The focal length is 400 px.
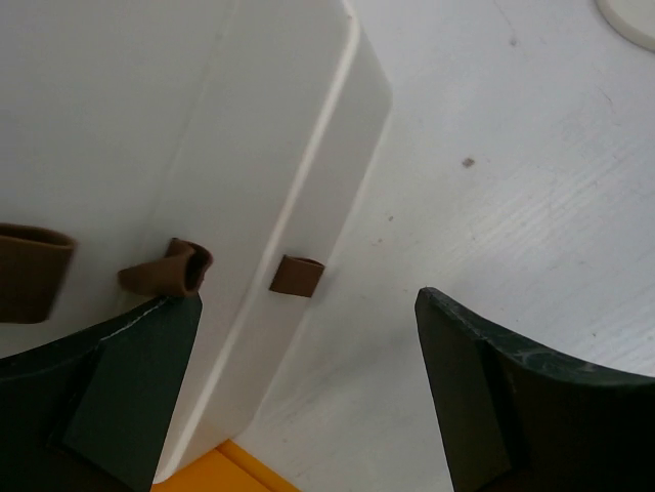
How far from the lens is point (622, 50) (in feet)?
0.685

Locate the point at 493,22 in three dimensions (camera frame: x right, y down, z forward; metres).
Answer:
(0.102, -0.134, 0.233)

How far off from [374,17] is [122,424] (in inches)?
10.53

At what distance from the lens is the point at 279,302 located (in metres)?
0.219

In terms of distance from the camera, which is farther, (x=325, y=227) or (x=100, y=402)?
(x=325, y=227)

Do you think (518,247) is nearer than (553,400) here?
No

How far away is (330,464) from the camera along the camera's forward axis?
0.839ft

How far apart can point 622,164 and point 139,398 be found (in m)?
0.243

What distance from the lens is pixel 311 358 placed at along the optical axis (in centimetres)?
26.4

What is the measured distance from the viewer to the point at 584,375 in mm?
67

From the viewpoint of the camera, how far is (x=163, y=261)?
4.58 inches

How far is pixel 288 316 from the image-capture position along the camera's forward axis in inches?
9.41

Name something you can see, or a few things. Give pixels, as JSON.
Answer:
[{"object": "cream box", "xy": [154, 123]}]

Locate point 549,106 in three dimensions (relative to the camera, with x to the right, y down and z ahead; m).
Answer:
(0.127, -0.080, 0.220)

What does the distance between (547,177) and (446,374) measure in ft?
0.512

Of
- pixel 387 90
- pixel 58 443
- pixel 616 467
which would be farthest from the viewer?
pixel 387 90

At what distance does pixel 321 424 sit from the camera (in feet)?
0.851

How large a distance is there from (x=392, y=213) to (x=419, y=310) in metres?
0.110
